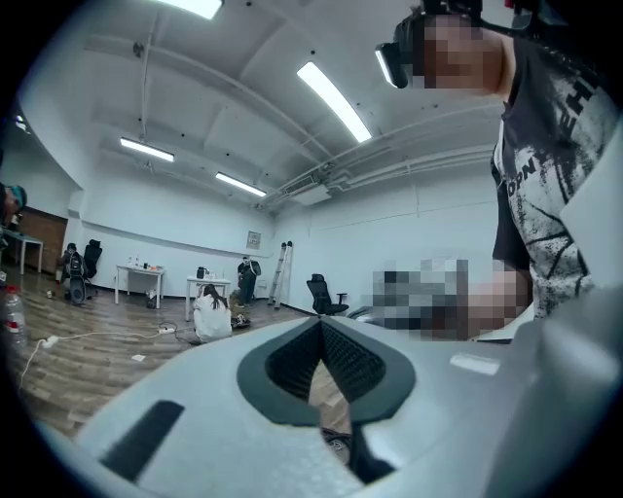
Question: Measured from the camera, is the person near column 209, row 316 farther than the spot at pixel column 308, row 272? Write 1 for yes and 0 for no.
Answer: 0

